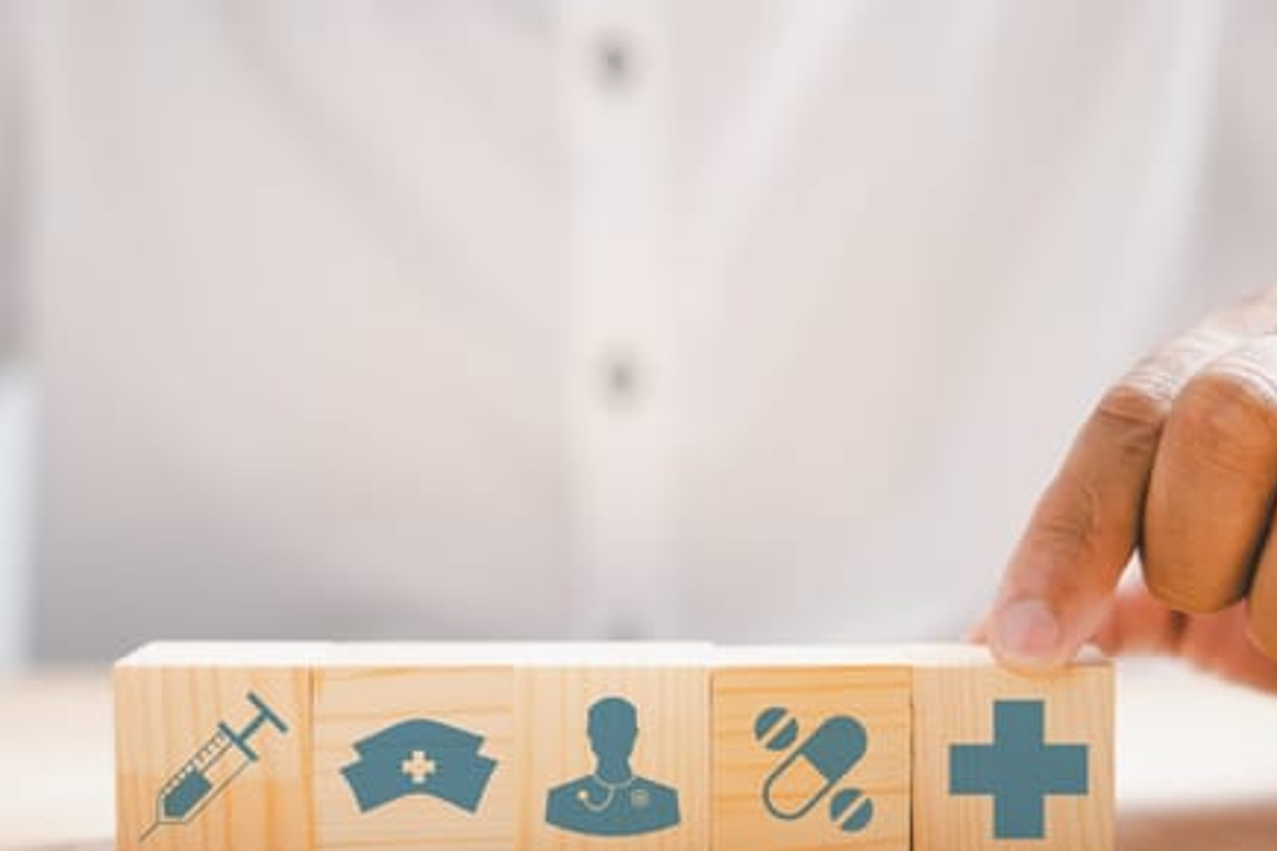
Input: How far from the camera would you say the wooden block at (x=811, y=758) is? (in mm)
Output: 485 millimetres.
